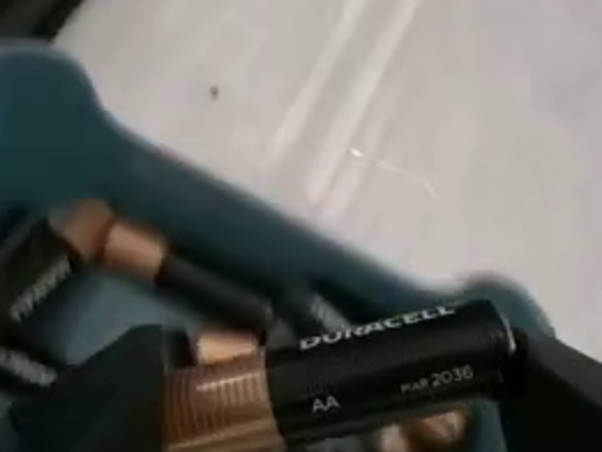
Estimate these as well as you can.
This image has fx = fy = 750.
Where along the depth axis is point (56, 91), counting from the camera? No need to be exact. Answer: 18 cm
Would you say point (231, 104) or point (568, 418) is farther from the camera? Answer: point (231, 104)
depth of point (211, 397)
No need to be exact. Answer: 10 cm
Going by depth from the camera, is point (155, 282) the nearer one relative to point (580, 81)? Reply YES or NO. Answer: YES
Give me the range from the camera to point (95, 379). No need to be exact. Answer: 8 cm
